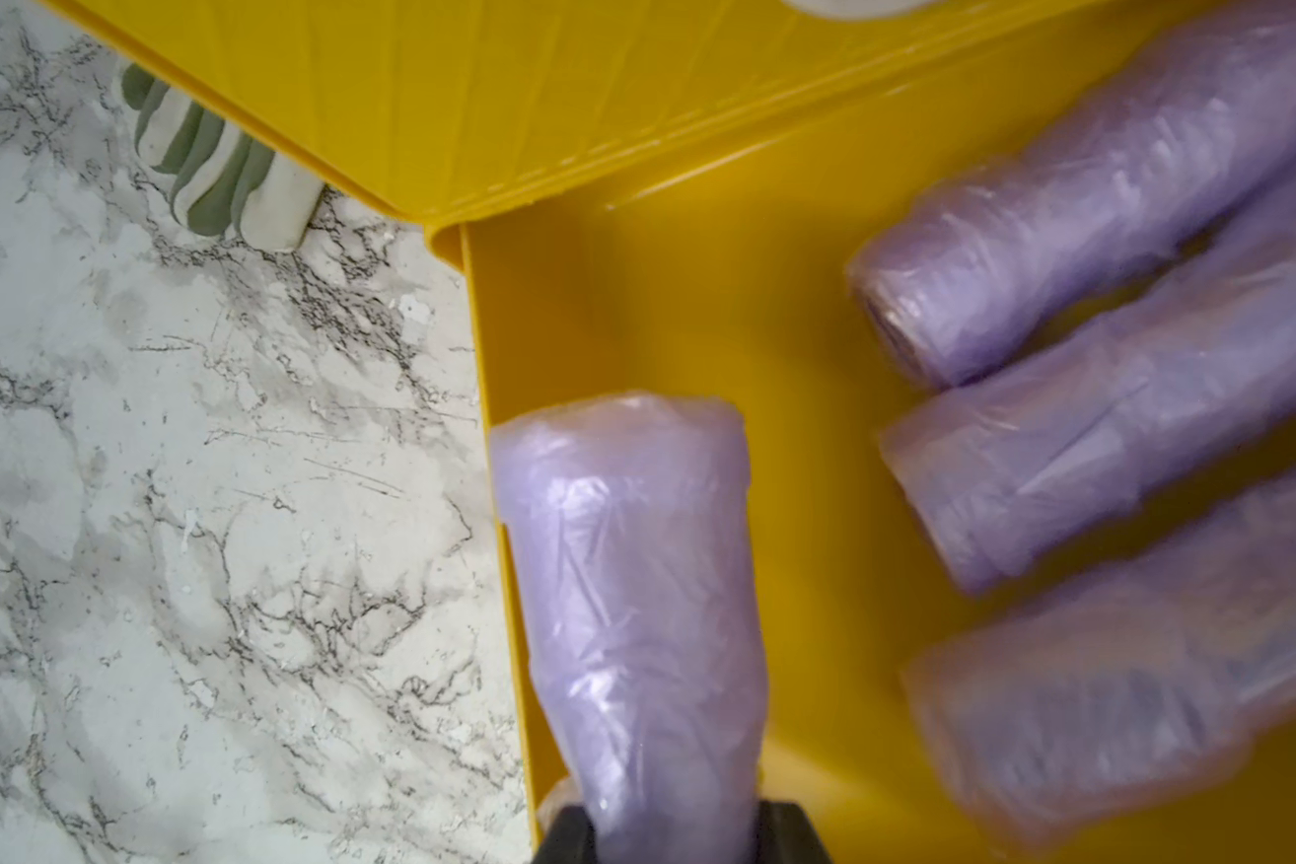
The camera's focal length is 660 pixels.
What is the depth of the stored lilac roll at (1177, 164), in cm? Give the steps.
True size: about 3.0 cm
Opposite edges: (1120, 73), (1211, 219)
Size in pixels = sqrt((1211 - 1120)^2 + (219 - 73)^2) = 172 px
Depth = focal length * true size / size in pixels = 660 * 3.0 / 172 = 11.5 cm
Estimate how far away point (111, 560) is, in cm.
26.4
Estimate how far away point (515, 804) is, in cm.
18.9
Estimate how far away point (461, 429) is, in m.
0.21
